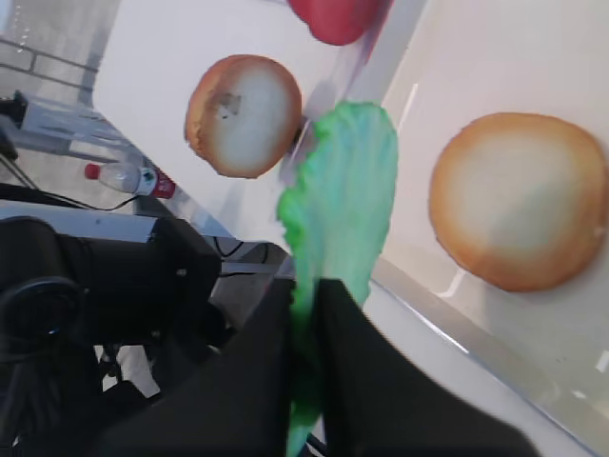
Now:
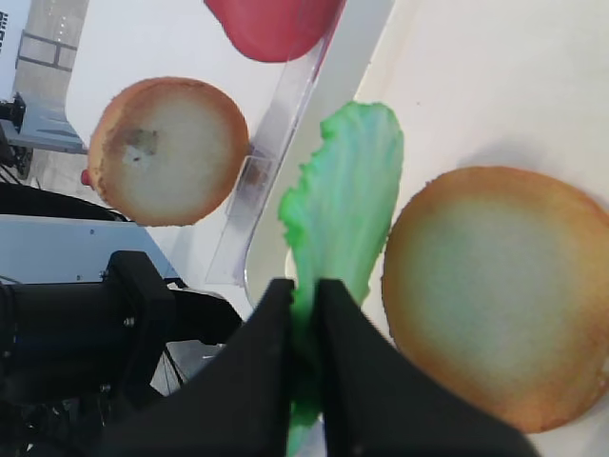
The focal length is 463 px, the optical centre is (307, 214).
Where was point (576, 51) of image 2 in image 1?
[568, 33]
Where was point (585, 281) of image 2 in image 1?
[580, 180]
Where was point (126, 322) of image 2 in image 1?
[178, 272]
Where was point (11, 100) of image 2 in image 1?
[12, 97]
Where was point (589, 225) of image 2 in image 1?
[582, 144]
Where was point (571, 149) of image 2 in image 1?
[567, 99]
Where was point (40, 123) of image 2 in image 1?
[42, 120]
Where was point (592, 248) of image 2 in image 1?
[584, 158]
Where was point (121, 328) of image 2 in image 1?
[170, 281]
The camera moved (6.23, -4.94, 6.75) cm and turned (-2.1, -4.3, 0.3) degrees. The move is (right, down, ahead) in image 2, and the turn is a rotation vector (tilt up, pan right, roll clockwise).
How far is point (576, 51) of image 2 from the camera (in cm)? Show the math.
Match in image 1: (568, 33)
Lens distortion: small
Corrected for the turn = (568, 33) rotated by (2.1, 4.3, -0.3) degrees = (619, 2)
Disparity in y = 2 - 51 = -49 px
Pixels from centre = 2 - 214 = -212 px
Depth = (focal length · move down - pixels from centre · move ahead) / disparity = (463 · (-4.94) - (-212) · 6.75) / (-49) = (-2287.22 - (-1431)) / (-49) = -856.22 / (-49) = 17.5 cm
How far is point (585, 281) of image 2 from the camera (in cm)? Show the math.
Match in image 1: (580, 180)
Lens distortion: small
Corrected for the turn = (580, 180) rotated by (2.1, 4.3, -0.3) degrees = (630, 159)
Disparity in y = 159 - 281 = -122 px
Pixels from centre = 159 - 214 = -55 px
Depth = (focal length · move down - pixels from centre · move ahead) / disparity = (463 · (-4.94) - (-55) · 6.75) / (-122) = (-2287.22 - (-371.25)) / (-122) = -1915.97 / (-122) = 15.7 cm
